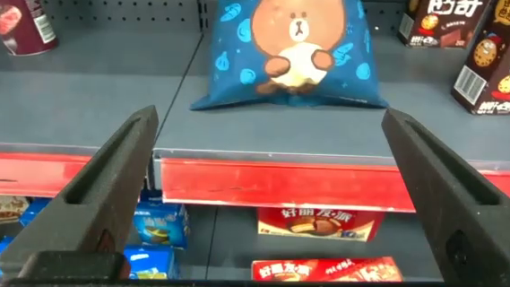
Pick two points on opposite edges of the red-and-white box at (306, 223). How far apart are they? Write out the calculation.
Real size ≈ 23.7 cm
Edge pixels: (258, 221), (378, 226)
Size in the image = √((378 - 258)² + (226 - 221)²) = 120 px
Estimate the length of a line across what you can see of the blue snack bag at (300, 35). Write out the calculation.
Real size ≈ 14.0 cm
Edge pixels: (213, 36), (369, 35)
Size in the image = √((369 - 213)² + (36 - 35)²) = 156 px
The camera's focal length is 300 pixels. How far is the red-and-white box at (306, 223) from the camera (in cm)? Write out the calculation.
Depth = focal length × real size / size in the image = 300 × 23.7 / 120 = 59.2 cm
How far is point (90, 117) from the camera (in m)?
0.289
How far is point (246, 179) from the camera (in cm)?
25.3
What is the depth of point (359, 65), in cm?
25.5
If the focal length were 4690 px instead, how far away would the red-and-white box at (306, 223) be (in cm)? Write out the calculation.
Depth = focal length × real size / size in the image = 4690 × 23.7 / 120 = 926.3 cm
